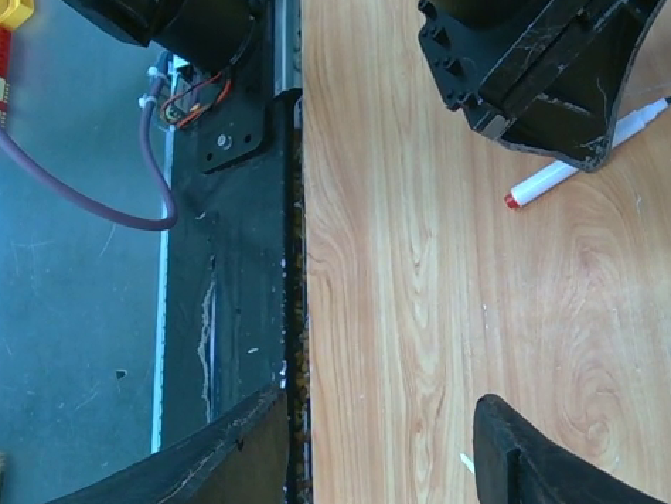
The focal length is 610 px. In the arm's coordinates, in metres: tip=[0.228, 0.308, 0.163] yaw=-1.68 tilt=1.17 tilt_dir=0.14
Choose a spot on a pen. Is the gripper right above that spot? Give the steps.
Pen: at (544, 180)
Going straight down, the gripper lands at: (563, 432)
Error right in the image ≈ 0.000 m
Error up in the image ≈ 0.122 m
Image right, in the arm's axes = (cos(yaw), sin(yaw)) = (cos(-1.68), sin(-1.68)) = (-0.109, -0.994)
Image up, in the arm's axes = (-sin(yaw), cos(yaw)) = (0.994, -0.109)
Move = error right × image right + error up × image up = 0.000 × (-0.109, -0.994) + 0.122 × (0.994, -0.109) = (0.121, -0.013) m
Goal = tip + move = (0.228, 0.308) + (0.121, -0.013) = (0.349, 0.295) m
Length of the move = √(0.121² + (-0.013)²) = 0.122 m
Lined up (within 0.02 m)? 0.122 ≥ 0.02, so no
